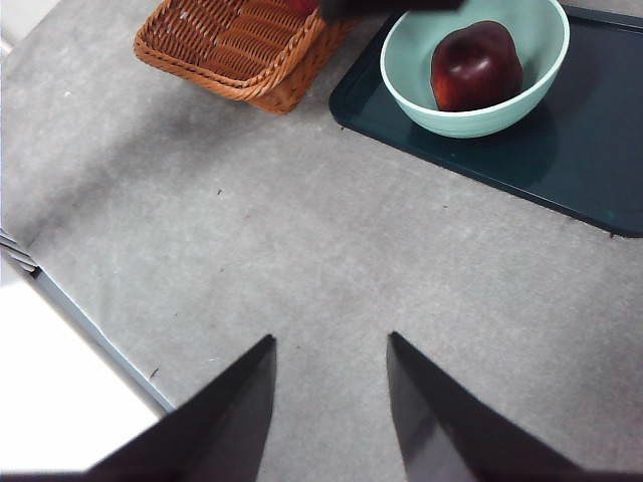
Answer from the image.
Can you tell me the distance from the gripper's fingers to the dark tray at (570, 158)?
Approximately 25.5 cm.
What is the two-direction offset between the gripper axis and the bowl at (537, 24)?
Right by 14.1 cm, then up by 9.7 cm.
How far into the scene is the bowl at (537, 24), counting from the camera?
Approximately 30.9 cm.
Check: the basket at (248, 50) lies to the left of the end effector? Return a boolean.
True
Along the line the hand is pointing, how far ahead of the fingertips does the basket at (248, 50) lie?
Approximately 39.5 cm.
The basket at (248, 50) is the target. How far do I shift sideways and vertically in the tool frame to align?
Left by 8.2 cm, then up by 8.4 cm.
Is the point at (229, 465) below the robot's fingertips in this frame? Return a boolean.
True.
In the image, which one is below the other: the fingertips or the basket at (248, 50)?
The fingertips.
